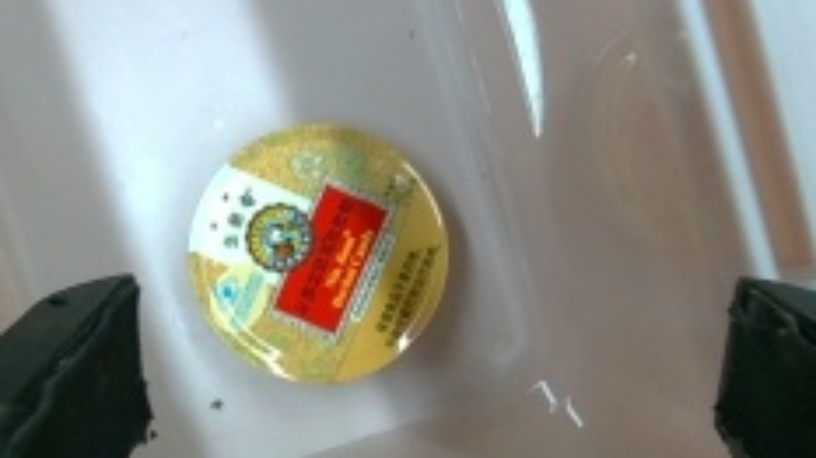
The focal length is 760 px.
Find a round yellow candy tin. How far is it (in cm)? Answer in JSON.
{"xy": [316, 232], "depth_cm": 20.2}
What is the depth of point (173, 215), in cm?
22.4
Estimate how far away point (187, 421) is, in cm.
22.6
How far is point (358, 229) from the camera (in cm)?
20.2
